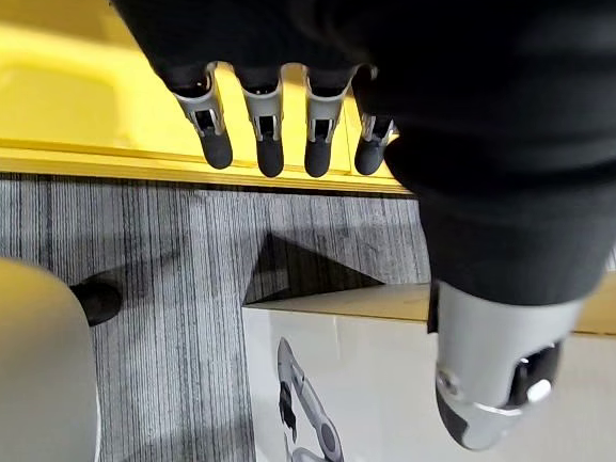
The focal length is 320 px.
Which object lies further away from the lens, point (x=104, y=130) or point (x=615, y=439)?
point (x=104, y=130)

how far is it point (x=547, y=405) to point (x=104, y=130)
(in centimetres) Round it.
45 centimeters

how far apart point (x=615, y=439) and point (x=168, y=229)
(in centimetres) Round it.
59 centimeters

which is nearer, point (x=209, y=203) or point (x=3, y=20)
point (x=3, y=20)

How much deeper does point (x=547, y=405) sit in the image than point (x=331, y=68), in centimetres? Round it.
8 centimeters

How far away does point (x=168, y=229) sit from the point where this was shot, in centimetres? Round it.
57 centimeters

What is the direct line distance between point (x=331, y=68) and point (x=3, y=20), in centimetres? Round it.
43 centimeters

